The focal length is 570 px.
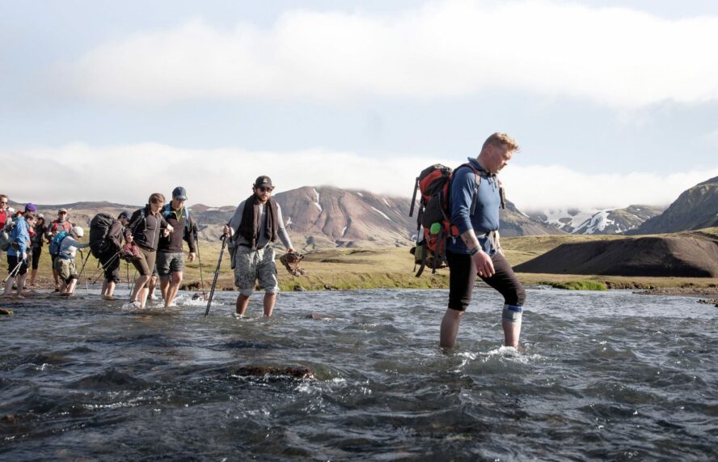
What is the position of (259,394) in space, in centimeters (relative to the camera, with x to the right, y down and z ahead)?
(-110, 180, 632)

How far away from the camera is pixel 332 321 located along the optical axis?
47.8 feet

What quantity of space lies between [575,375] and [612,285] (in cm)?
5090

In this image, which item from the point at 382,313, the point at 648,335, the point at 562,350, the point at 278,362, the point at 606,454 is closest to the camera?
the point at 606,454

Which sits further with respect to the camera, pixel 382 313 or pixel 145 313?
pixel 382 313

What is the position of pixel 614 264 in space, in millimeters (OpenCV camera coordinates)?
(35011, 4661, 78562)

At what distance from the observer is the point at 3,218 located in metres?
20.4

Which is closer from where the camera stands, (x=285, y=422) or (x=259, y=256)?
(x=285, y=422)

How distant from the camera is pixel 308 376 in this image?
7176mm

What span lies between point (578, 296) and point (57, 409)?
32.7 m

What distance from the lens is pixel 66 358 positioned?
820 centimetres

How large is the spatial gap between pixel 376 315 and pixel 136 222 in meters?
7.40

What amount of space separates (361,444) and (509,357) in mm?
4589

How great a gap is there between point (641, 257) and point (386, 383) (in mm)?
78769

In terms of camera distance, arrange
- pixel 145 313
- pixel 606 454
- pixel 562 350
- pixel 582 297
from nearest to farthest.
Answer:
pixel 606 454 → pixel 562 350 → pixel 145 313 → pixel 582 297

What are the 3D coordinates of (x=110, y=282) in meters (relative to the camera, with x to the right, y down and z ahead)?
(-8.98, 1.87, 20.67)

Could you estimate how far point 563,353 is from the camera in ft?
31.5

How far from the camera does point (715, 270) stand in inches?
2655

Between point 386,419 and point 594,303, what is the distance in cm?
2342

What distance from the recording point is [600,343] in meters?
10.8

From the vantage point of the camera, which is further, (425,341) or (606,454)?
(425,341)

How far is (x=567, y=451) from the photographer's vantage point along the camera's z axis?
4.75 metres

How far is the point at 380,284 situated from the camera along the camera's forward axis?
43.3 m
